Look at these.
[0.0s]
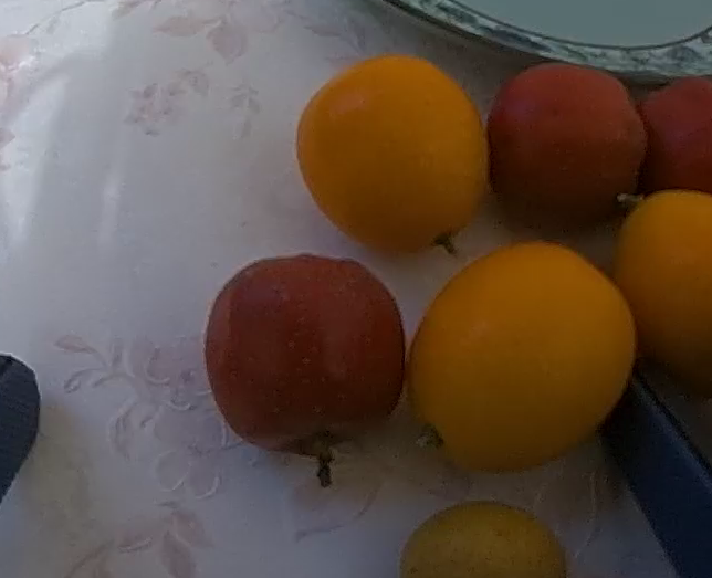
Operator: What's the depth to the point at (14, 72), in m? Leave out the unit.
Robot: 0.150
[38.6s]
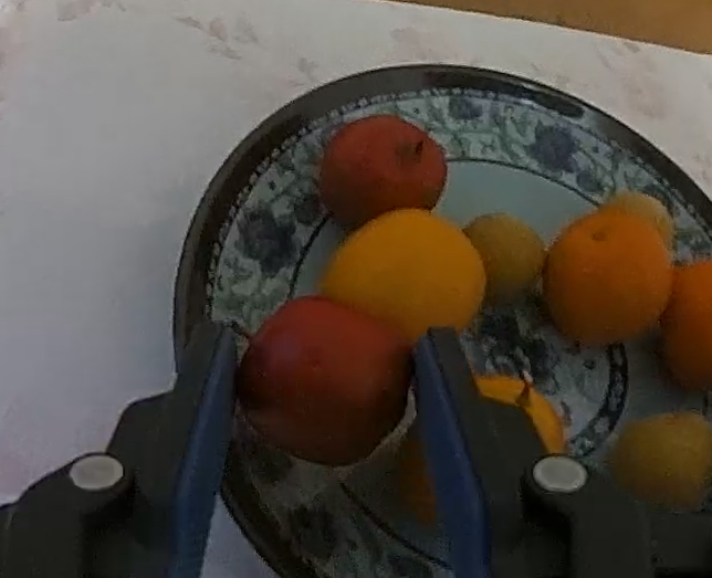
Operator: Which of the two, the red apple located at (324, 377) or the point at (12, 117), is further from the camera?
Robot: point at (12, 117)
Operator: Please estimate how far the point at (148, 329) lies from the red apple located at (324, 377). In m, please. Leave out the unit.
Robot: 0.056
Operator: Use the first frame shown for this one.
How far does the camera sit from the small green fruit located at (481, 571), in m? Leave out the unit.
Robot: 0.082
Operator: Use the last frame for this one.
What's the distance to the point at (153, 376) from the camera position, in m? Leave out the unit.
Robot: 0.152
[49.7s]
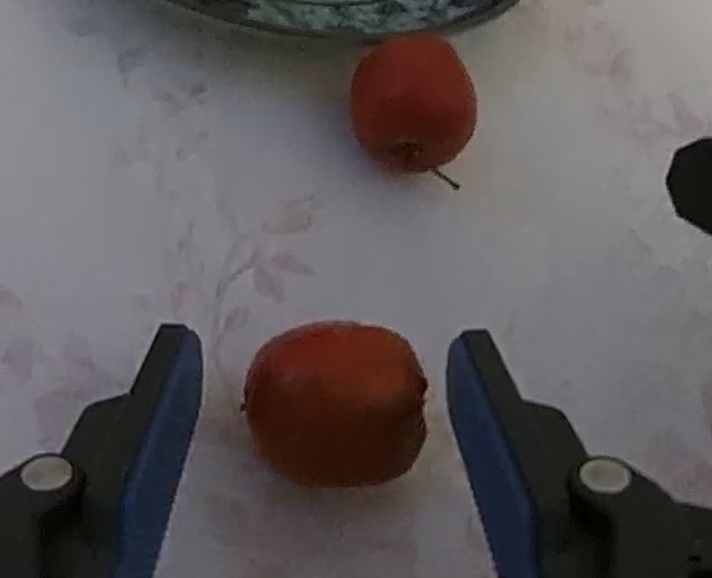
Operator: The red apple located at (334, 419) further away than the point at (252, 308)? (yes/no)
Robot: No.
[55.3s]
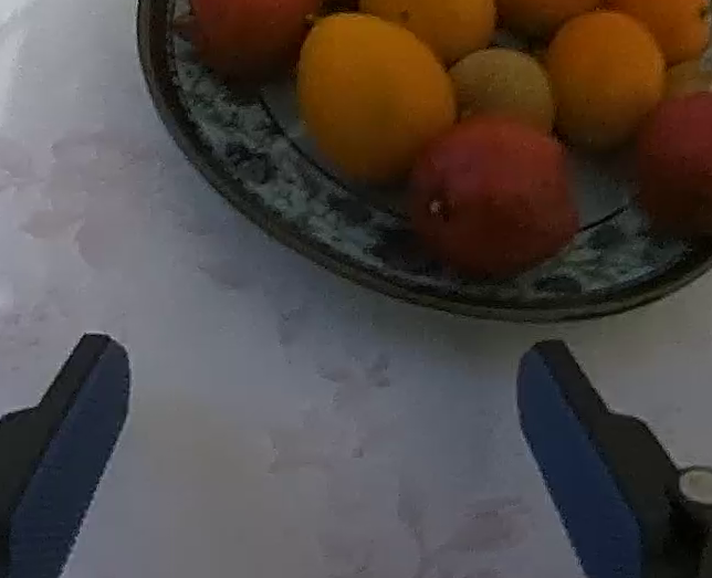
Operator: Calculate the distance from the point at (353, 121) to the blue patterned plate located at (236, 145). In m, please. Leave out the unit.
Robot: 0.030
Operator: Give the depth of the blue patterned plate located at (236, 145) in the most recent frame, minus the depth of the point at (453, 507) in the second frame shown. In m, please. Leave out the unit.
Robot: 0.053
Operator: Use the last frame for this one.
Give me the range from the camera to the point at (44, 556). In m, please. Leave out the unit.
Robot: 0.077
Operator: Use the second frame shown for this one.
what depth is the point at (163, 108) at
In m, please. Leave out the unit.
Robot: 0.197
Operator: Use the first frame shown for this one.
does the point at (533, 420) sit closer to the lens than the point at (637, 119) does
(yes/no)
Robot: Yes.
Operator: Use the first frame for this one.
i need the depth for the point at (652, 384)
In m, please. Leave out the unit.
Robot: 0.099
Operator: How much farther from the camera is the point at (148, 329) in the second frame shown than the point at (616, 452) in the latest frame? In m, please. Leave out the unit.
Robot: 0.072
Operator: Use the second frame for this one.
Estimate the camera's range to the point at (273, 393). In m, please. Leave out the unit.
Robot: 0.124
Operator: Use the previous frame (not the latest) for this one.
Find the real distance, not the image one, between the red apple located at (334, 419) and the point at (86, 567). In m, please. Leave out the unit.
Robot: 0.053
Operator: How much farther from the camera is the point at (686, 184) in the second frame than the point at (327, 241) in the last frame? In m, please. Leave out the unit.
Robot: 0.071
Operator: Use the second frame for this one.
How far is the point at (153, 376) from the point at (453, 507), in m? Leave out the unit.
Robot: 0.086
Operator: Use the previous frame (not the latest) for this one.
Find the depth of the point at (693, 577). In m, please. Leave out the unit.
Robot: 0.071
